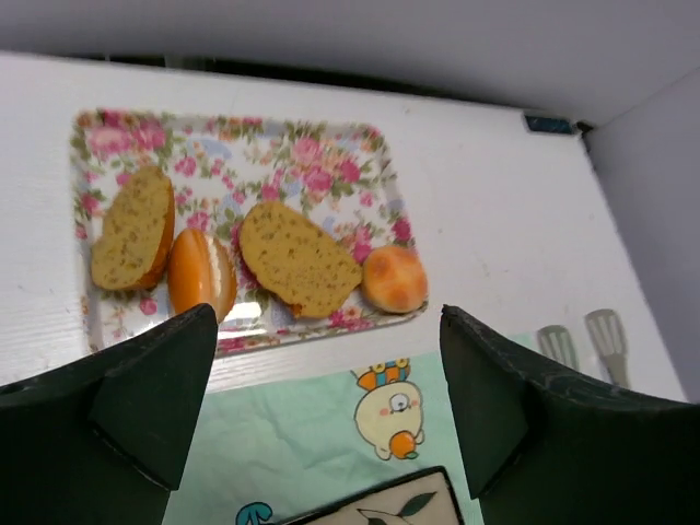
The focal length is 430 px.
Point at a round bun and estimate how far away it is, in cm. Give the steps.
Position in the image: (394, 277)
Edge pixels: (390, 313), (400, 246)
Apparent span = sqrt((400 - 390)^2 + (313 - 246)^2) = 68 px
True span: about 6.3 cm
Distance = focal length * true span / apparent span = 430 * 6.3 / 68 = 39.8 cm
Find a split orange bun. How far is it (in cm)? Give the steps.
Position in the image: (199, 272)
Edge pixels: (168, 267), (235, 281)
Apparent span = sqrt((235 - 168)^2 + (281 - 267)^2) = 68 px
True span: about 5.1 cm
Distance = focal length * true span / apparent span = 430 * 5.1 / 68 = 32.2 cm
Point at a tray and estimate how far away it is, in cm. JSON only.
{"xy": [329, 153], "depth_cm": 44.5}
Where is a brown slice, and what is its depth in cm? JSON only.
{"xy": [132, 230], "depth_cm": 31.2}
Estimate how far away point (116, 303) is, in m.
0.319
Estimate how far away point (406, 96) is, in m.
0.527
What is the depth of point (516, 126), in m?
0.603
